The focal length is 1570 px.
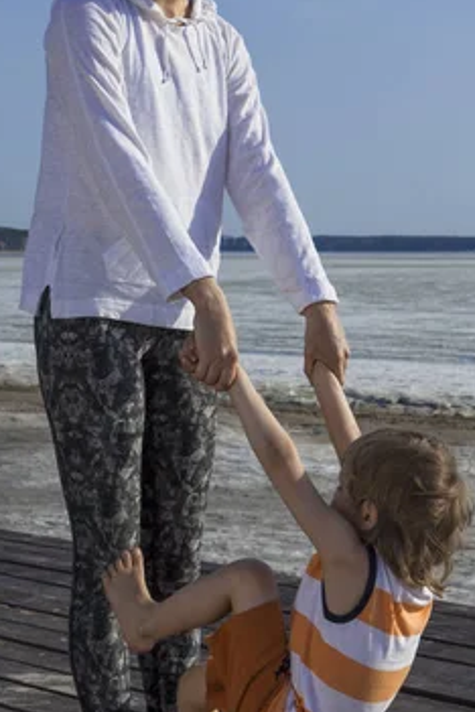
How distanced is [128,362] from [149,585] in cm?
53

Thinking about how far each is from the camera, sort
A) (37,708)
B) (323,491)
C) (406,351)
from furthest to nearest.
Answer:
(406,351), (323,491), (37,708)

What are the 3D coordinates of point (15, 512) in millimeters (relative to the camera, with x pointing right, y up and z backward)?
(-1348, -948, -9516)

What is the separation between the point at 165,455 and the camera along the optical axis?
3103 millimetres

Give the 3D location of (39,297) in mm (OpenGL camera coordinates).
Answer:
(-377, 112, -2987)

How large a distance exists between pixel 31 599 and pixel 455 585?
8.12ft

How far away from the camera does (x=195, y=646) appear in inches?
128

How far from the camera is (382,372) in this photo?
21.0 metres

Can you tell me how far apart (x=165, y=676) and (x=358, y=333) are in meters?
26.8

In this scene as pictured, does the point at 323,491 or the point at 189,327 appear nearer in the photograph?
the point at 189,327

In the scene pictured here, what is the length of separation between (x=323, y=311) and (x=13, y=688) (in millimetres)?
1868

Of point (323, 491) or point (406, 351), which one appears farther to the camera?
point (406, 351)

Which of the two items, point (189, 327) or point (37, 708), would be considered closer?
point (189, 327)

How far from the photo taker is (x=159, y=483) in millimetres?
3128

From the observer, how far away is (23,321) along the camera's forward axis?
34202 mm

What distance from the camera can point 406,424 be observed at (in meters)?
15.2

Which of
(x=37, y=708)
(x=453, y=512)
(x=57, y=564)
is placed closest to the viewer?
(x=453, y=512)

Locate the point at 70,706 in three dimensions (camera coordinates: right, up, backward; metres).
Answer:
(-0.45, -0.95, -4.24)

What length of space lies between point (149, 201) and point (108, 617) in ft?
2.71

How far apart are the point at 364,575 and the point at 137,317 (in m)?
0.64

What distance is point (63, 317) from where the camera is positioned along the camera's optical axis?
2.90 meters

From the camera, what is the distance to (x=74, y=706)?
4.24 meters

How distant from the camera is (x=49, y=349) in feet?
9.70
